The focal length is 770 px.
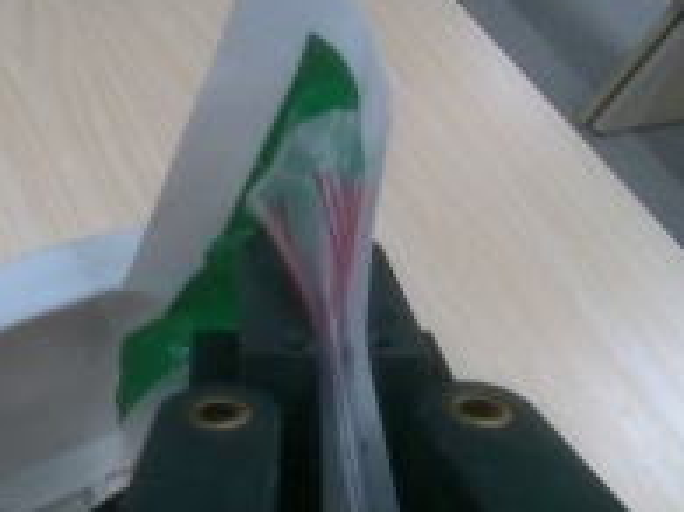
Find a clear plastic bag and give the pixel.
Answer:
[331,219]

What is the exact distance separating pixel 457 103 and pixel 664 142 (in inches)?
56.74

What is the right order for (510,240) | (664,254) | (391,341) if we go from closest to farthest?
(391,341), (510,240), (664,254)

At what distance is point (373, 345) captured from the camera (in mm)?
85

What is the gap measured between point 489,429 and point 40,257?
0.077 m

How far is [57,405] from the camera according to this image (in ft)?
0.438

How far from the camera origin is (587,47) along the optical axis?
1.915 meters

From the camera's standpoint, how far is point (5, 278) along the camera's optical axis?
111mm

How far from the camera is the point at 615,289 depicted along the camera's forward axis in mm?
458

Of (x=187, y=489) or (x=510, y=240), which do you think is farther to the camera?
(x=510, y=240)

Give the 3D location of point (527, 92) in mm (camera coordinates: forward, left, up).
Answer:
(552, -127, 114)

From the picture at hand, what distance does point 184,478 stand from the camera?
0.061 m

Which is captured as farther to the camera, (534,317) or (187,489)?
(534,317)

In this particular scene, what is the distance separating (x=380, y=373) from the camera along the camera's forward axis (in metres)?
0.082

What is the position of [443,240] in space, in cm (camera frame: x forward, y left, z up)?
(42.7, -5.3, 0.9)

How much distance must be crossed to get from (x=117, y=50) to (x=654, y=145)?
62.31 inches

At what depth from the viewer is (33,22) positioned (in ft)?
1.327
